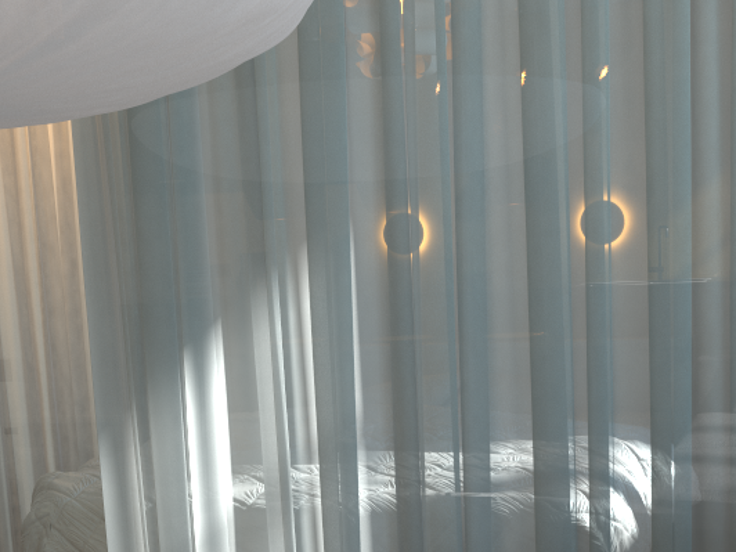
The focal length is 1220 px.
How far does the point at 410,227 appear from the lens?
107 inches

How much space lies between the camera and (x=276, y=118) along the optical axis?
9.22 feet

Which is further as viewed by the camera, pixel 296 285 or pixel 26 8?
pixel 296 285

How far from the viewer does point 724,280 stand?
8.16 feet

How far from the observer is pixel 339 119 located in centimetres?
276

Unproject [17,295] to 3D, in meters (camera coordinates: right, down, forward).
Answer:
(-0.87, 0.05, 3.07)

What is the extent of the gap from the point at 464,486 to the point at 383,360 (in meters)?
0.33

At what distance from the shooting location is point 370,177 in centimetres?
274

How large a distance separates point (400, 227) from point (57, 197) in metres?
0.88

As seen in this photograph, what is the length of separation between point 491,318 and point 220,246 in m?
0.66

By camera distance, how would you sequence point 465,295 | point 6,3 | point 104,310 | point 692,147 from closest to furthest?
point 6,3 → point 692,147 → point 465,295 → point 104,310

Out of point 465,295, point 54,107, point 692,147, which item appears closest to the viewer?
point 54,107

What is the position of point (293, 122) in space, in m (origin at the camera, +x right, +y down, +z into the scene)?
(-0.16, -0.34, 2.80)

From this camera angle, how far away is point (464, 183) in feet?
8.75

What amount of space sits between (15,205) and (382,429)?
3.53 feet

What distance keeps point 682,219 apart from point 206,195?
3.53ft

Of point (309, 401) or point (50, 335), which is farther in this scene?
point (50, 335)

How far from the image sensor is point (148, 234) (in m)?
2.94

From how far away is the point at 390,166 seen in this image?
272 centimetres

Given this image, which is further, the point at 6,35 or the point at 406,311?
the point at 406,311

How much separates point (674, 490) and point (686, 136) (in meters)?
0.72

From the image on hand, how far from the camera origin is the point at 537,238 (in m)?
2.62

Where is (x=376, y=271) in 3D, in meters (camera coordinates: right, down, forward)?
(0.02, -0.01, 2.74)
